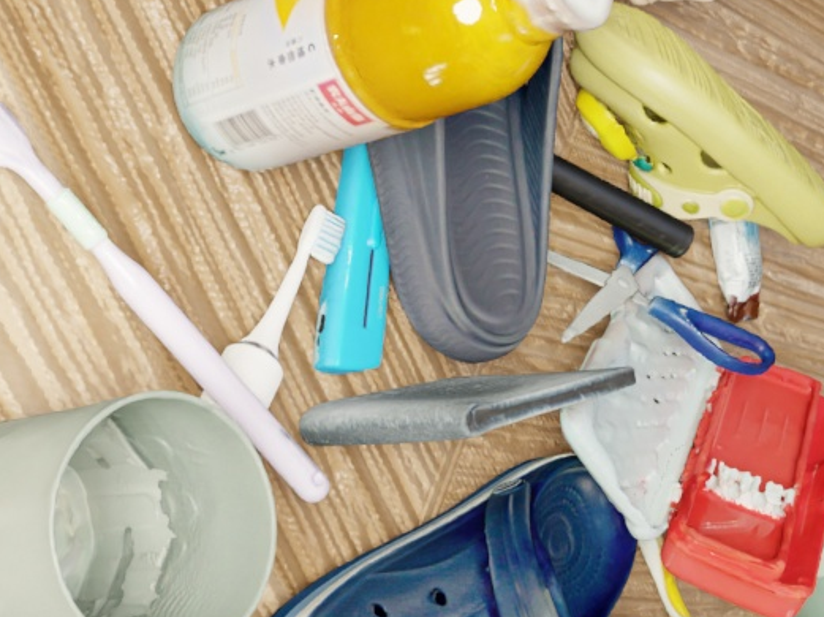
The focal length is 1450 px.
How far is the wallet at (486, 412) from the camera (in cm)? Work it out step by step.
Endpoints: (304, 414), (633, 384)
Real size ≈ 14.3 cm
Apparent size = √((633 - 304)² + (414 - 384)²) = 330 px
Distance = focal length · real size / apparent size = 1450 · 14.3 / 330 = 62.8 cm
